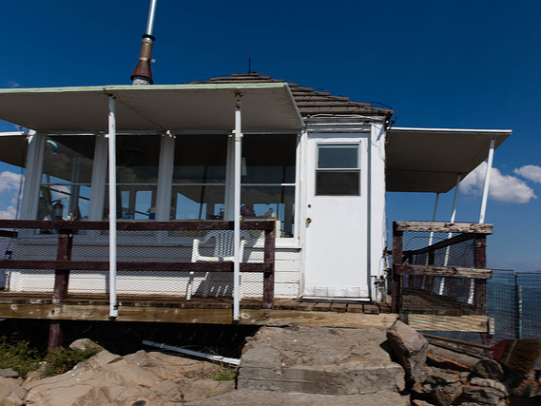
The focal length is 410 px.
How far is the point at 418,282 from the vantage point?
609cm

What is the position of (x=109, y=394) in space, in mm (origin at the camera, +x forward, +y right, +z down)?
(4207, -1632, 1943)

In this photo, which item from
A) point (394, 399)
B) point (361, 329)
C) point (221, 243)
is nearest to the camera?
point (394, 399)

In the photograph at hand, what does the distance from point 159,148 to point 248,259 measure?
229cm

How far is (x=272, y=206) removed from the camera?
19.9 feet

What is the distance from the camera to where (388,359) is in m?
3.89

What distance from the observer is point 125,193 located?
21.1 feet

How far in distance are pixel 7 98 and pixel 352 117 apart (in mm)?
4550

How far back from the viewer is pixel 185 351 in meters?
5.17

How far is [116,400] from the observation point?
163 inches

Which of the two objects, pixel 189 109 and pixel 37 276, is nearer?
pixel 189 109

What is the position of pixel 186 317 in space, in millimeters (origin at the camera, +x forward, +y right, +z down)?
(5011, -1017, 1390)

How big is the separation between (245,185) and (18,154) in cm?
474

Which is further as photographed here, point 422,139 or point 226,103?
point 422,139

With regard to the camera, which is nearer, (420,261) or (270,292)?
(270,292)

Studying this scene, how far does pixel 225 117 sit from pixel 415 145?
3.00 metres

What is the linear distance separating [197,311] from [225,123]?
2.65m

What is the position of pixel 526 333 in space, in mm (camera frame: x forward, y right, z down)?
(3951, 2530, 1288)

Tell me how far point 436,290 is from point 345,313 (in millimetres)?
3032

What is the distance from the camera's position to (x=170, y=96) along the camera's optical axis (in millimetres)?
4926

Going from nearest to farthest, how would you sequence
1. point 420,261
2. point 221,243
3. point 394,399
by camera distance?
1. point 394,399
2. point 221,243
3. point 420,261

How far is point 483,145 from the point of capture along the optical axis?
19.7 ft

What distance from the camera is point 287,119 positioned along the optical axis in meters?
5.66
